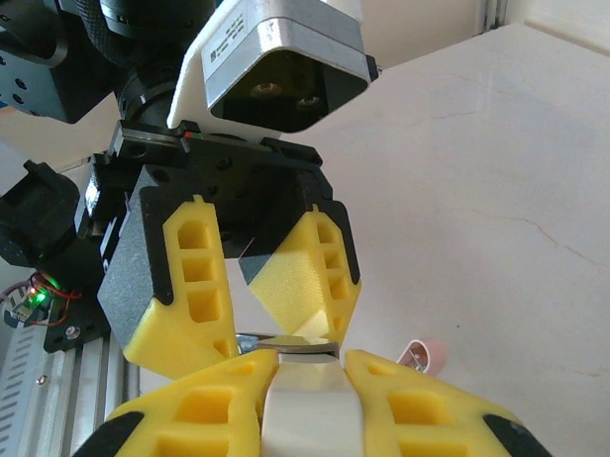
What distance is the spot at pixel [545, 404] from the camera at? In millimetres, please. Around 274 millimetres
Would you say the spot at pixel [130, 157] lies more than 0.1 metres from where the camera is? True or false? True
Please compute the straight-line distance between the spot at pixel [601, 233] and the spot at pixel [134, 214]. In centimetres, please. Around 40.7 centimetres
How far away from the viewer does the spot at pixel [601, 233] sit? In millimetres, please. Around 359 millimetres
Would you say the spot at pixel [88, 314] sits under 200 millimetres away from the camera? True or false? False
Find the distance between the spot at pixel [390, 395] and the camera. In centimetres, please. Around 7.0 centimetres
